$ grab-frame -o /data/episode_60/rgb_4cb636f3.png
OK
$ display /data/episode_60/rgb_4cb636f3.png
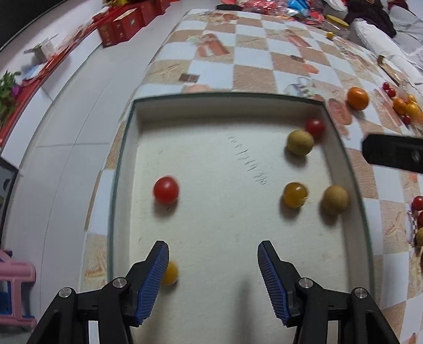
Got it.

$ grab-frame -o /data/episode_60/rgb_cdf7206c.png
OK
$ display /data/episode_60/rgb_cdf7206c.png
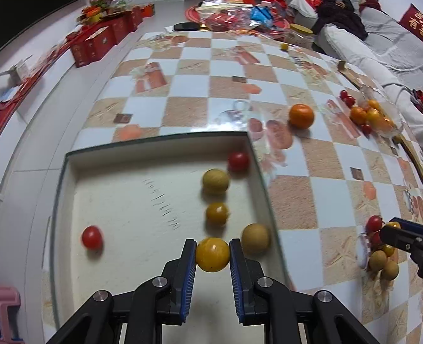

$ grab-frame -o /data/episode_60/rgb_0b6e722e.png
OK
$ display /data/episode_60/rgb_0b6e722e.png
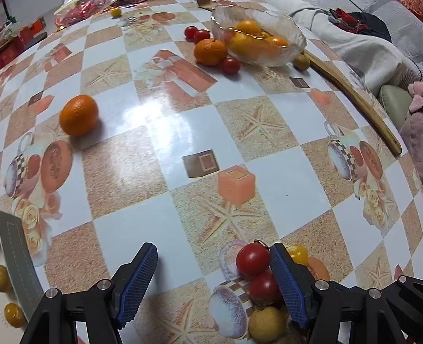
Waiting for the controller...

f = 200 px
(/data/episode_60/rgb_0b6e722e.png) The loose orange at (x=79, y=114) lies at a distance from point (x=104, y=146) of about 37 millimeters.
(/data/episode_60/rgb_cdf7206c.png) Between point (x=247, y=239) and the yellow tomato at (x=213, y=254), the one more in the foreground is the yellow tomato at (x=213, y=254).
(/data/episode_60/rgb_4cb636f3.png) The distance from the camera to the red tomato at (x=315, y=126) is 192 millimeters.
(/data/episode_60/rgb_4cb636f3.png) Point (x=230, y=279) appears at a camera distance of 137 millimeters.
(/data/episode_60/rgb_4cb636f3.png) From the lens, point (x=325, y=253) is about 145 millimeters away.
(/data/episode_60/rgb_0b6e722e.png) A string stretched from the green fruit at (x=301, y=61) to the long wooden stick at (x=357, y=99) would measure 100 millimeters.
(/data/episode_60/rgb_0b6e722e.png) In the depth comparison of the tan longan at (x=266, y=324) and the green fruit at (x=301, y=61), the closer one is the tan longan.
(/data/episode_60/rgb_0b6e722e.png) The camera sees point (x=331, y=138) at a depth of 186 millimeters.
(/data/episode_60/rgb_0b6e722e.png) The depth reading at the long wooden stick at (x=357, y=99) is 214 millimeters.
